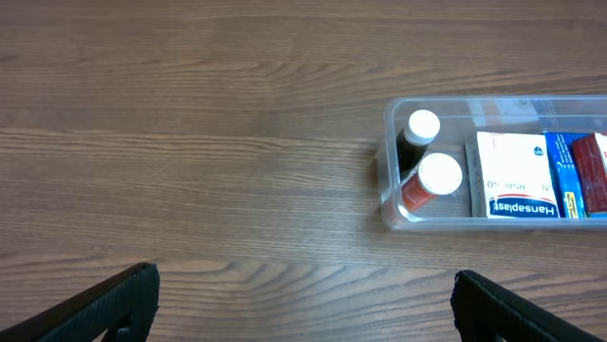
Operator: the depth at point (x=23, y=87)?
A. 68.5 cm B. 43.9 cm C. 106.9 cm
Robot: B
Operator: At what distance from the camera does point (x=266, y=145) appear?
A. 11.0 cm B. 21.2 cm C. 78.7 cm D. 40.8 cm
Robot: D
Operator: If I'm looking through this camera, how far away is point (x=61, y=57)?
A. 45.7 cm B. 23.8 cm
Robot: A
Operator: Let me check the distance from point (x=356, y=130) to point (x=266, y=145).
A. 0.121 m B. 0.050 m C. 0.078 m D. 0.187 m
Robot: A
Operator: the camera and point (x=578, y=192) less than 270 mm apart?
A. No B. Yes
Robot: A
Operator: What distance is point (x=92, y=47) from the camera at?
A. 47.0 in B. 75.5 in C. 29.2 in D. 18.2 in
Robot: D
